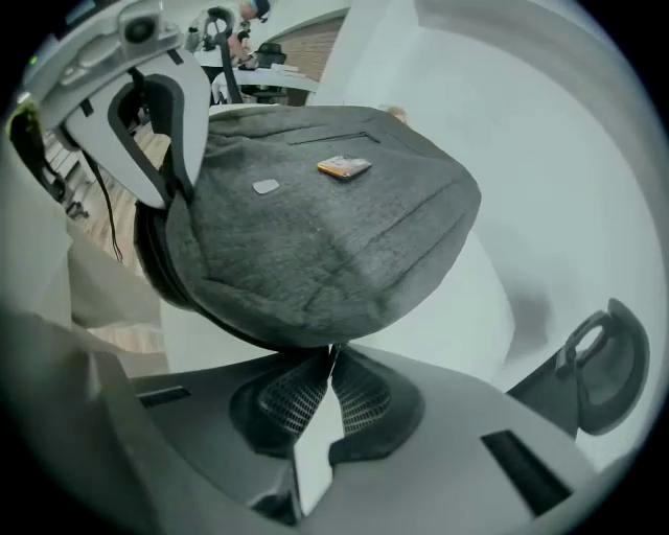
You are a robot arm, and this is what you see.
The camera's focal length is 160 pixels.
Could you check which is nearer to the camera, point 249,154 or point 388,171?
point 249,154
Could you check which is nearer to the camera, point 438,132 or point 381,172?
point 381,172
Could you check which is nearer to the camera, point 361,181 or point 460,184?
point 361,181
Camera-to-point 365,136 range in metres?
about 0.235 metres
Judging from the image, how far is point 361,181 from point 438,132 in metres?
about 0.645 metres
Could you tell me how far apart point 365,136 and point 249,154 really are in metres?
about 0.211 metres
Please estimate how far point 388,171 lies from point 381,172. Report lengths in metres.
about 0.011 metres
